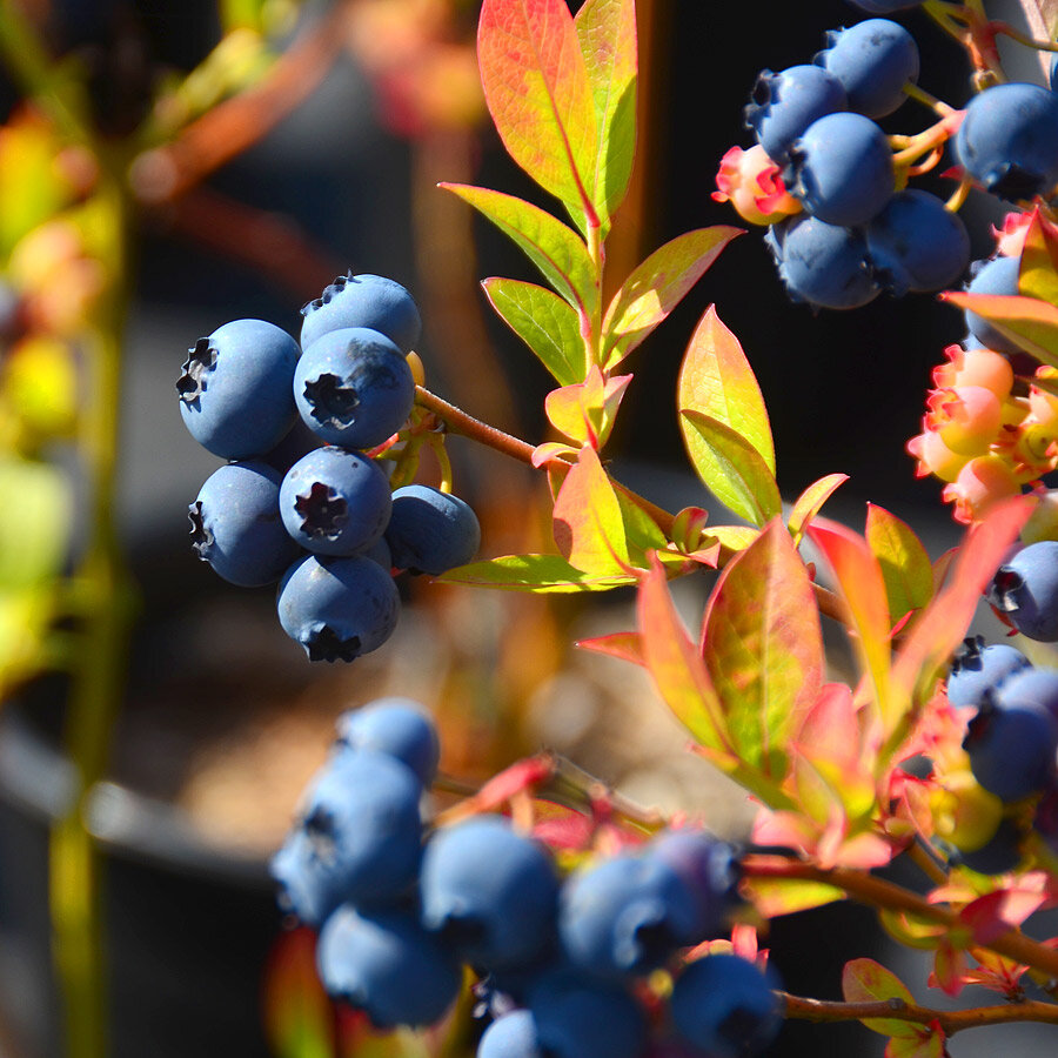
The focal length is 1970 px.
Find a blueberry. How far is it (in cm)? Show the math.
Pixel: (488, 892)
Endpoints: (452, 827), (528, 962)
Apparent size = √((528 − 452)² + (962 − 827)²) = 155 px
True size ≈ 1.5 cm
Distance = focal length × true size ÷ apparent size = 1970 × 1.5 ÷ 155 = 19.1 cm
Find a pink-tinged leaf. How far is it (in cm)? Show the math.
Pixel: (764, 648)
Endpoints: (764, 772), (769, 523)
Apparent size = √((769 − 764)² + (772 − 523)²) = 249 px
True size ≈ 2.8 cm
Distance = focal length × true size ÷ apparent size = 1970 × 2.8 ÷ 249 = 22.2 cm
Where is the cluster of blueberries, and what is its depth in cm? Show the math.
Pixel: (321, 466)
Endpoints: (303, 310), (346, 660)
Apparent size = √((346 − 303)² + (660 − 310)²) = 353 px
True size ≈ 4.3 cm
Distance = focal length × true size ÷ apparent size = 1970 × 4.3 ÷ 353 = 24.0 cm
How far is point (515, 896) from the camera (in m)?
0.192
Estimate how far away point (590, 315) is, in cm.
25.8
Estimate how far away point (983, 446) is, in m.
0.250
